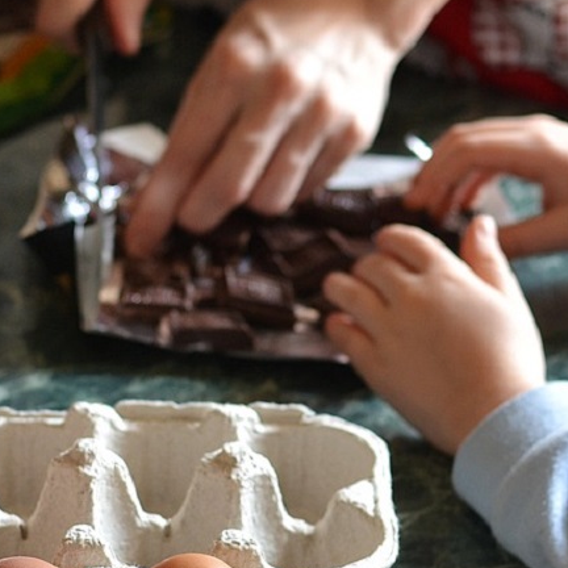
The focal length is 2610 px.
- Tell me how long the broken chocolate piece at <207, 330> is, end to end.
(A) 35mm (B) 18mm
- A
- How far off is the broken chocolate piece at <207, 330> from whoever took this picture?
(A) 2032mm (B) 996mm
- B
